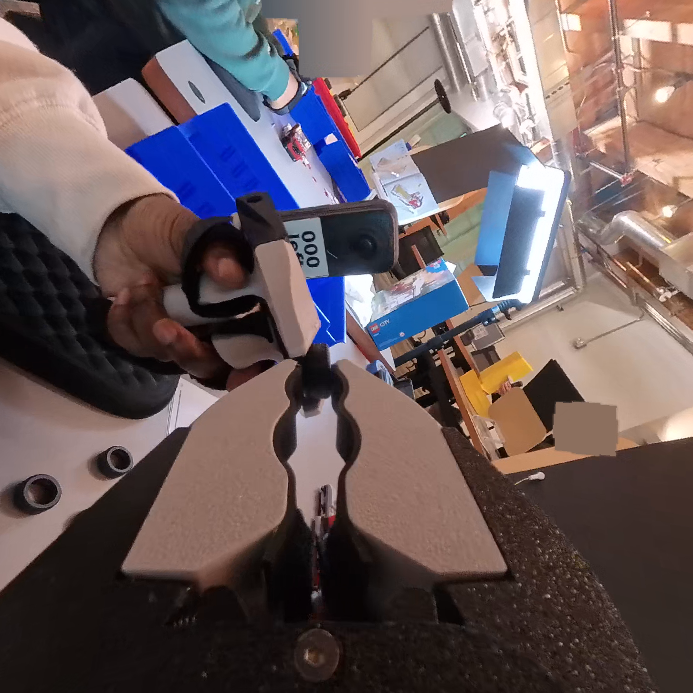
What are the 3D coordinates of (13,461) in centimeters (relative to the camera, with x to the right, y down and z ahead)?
(-18.7, 6.5, 19.7)

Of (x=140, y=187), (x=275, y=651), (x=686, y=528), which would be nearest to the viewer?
(x=275, y=651)

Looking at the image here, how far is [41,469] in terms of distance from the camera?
20.8 centimetres

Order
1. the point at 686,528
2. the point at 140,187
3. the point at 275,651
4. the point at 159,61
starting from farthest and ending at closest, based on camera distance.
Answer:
the point at 159,61, the point at 686,528, the point at 140,187, the point at 275,651

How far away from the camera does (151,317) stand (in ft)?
0.625

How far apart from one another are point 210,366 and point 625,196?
238.47 inches

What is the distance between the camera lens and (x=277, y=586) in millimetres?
245

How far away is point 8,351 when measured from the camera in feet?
0.718

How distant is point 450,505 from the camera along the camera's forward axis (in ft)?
0.243

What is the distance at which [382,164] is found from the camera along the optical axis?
4.590 ft

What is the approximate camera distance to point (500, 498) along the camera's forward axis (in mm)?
77

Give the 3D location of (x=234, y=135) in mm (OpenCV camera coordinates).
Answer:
(-154, -276, 541)

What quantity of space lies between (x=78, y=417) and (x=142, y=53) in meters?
0.875

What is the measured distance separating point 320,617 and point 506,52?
642.0cm

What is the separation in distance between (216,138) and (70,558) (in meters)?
0.589

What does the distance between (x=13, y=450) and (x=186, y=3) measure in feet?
2.663

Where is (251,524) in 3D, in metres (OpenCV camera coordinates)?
(-0.018, 0.033, 0.067)

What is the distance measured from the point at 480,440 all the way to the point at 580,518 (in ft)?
4.883

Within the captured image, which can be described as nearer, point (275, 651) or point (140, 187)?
point (275, 651)

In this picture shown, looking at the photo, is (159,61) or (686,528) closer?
(686,528)

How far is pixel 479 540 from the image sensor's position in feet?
0.221

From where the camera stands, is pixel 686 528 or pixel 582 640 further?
pixel 686 528

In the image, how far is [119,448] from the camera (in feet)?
0.809
